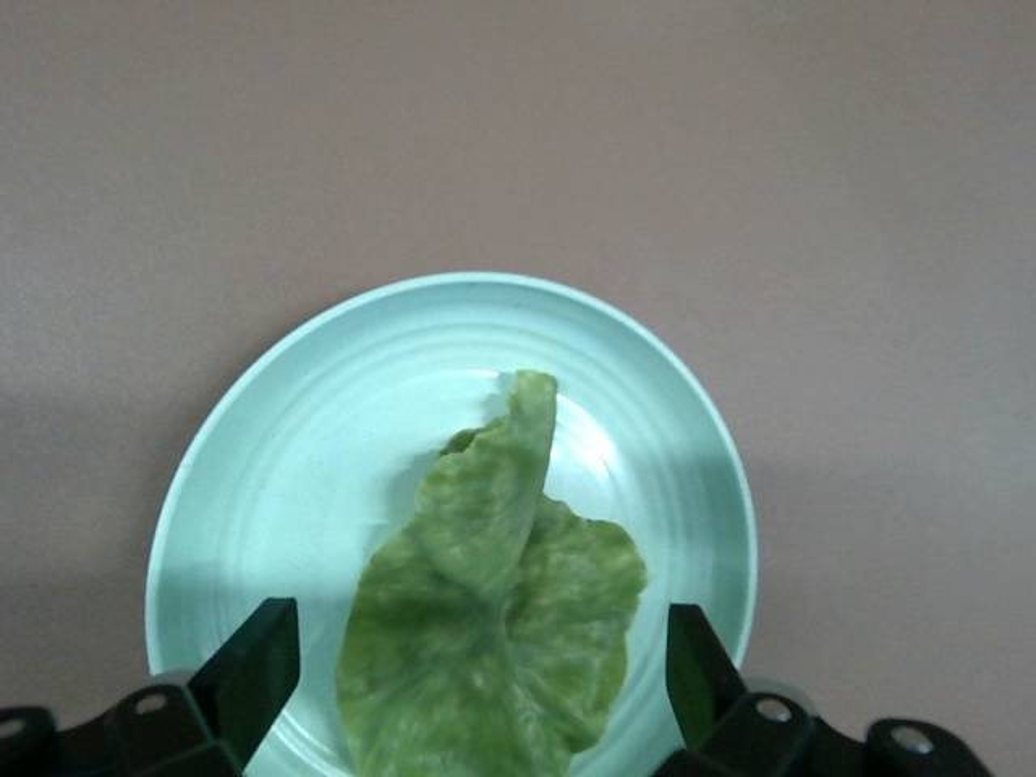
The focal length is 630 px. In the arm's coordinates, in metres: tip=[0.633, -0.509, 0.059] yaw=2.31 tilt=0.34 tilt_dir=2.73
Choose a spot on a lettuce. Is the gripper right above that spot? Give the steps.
Lettuce: at (483, 656)
Where the gripper would land: (451, 592)
Offset right in the image ~ 0.011 m
Offset up in the image ~ -0.024 m
Image right, in the arm's axes = (cos(yaw), sin(yaw)) = (cos(2.31), sin(2.31)) = (-0.674, 0.739)
Image up, in the arm's axes = (-sin(yaw), cos(yaw)) = (-0.739, -0.674)
Move = offset right * image right + offset up * image up = 0.011 * (-0.674, 0.739) + (-0.024) * (-0.739, -0.674) = (0.010, 0.024) m
New position = tip + move = (0.633, -0.509) + (0.010, 0.024) = (0.643, -0.485) m
Length of the move = sqrt(0.010**2 + 0.024**2) = 0.026 m
Lined up (within 0.02 m)? 0.026 >= 0.02, so no
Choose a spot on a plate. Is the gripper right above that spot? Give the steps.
Plate: at (308, 462)
Where the gripper would land: (451, 592)
Offset right in the image ~ -0.045 m
Offset up in the image ~ 0.044 m
Image right, in the arm's axes = (cos(yaw), sin(yaw)) = (cos(2.31), sin(2.31)) = (-0.674, 0.739)
Image up, in the arm's axes = (-sin(yaw), cos(yaw)) = (-0.739, -0.674)
Move = offset right * image right + offset up * image up = -0.045 * (-0.674, 0.739) + 0.044 * (-0.739, -0.674) = (-0.002, -0.063) m
New position = tip + move = (0.633, -0.509) + (-0.002, -0.063) = (0.631, -0.572) m
Length of the move = sqrt((-0.002)**2 + (-0.063)**2) = 0.063 m
Lined up (within 0.02 m)? 0.063 >= 0.02, so no
